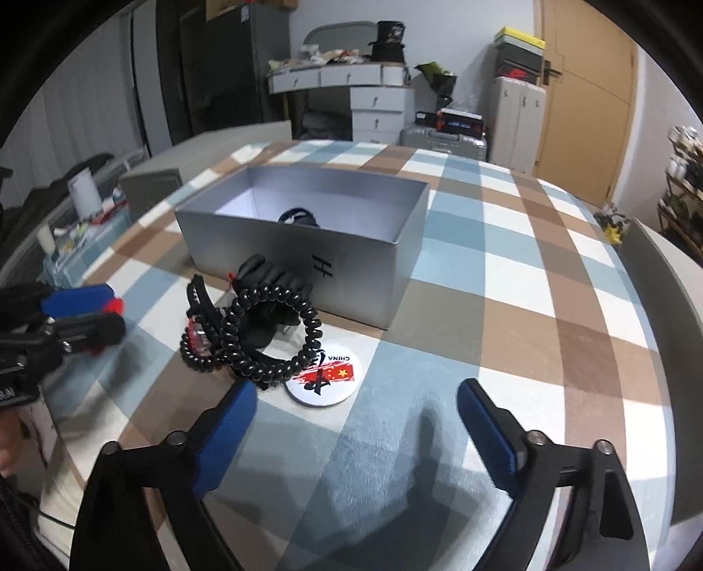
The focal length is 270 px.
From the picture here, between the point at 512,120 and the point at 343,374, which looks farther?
the point at 512,120

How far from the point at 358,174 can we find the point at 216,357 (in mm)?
171

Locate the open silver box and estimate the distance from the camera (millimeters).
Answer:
(360,281), 147 millimeters

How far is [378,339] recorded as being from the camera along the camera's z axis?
16.5 cm

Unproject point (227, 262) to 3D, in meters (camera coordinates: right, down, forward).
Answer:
(-0.100, -0.033, 0.188)

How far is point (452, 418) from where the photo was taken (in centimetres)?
12.8

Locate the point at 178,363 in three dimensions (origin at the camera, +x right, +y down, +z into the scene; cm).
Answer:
(-12.2, 3.9, 15.0)

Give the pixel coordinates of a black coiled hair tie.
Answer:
(269,334)

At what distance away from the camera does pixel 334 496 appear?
4.02 inches

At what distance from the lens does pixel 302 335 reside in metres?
0.168

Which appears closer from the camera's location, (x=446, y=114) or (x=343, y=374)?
(x=343, y=374)

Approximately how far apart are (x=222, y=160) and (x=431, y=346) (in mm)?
536

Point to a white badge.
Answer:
(326, 377)

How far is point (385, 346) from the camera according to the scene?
16.1 cm

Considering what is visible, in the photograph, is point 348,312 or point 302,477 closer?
point 302,477

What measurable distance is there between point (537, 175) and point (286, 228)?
2.266m

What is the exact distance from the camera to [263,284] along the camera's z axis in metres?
0.132

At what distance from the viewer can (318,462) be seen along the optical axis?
4.49 inches

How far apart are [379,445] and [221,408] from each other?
7.7cm

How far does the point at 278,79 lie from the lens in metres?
1.309
